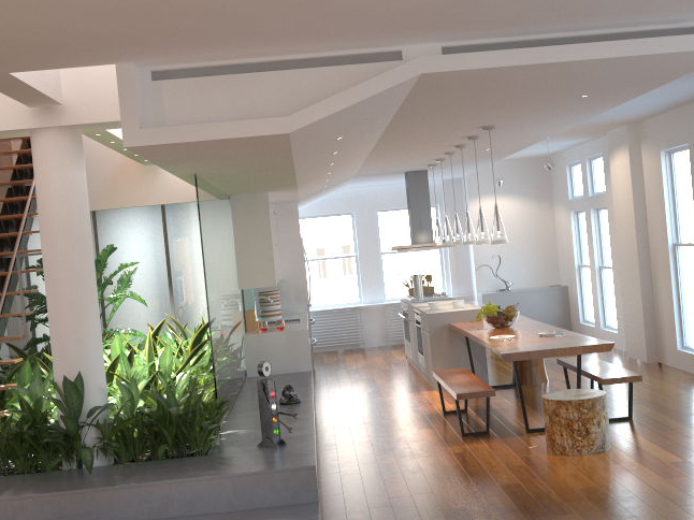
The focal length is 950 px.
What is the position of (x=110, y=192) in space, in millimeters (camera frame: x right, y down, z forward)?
(-2578, -731, 10402)

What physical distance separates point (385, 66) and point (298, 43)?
55 centimetres

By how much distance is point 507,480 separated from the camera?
20.6ft

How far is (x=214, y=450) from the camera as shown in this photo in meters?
6.32

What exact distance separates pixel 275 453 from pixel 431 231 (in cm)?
677

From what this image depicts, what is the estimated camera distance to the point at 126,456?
6195mm

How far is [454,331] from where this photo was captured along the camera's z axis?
10.2 metres

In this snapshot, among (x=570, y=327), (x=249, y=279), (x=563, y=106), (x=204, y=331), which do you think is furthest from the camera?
(x=570, y=327)

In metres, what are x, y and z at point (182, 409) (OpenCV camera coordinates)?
(-1.16, 1.06, 6.74)

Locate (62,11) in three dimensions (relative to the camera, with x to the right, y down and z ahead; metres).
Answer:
(-1.16, -1.02, 3.92)

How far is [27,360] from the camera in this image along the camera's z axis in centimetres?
737

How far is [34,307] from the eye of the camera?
9.55m

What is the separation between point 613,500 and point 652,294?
5541 mm

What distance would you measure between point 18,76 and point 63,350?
6.11ft

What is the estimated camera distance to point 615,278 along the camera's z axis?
39.3 ft

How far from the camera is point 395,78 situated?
510cm

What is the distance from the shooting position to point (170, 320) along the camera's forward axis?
1053 cm

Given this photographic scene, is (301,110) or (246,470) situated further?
(246,470)

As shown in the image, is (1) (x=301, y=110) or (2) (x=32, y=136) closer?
(1) (x=301, y=110)

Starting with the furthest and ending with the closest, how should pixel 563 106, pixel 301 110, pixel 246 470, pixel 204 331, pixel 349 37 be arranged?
pixel 204 331, pixel 563 106, pixel 246 470, pixel 301 110, pixel 349 37

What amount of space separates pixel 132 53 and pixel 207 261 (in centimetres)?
262

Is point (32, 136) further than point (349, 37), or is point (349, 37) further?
point (32, 136)

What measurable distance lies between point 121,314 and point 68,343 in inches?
173
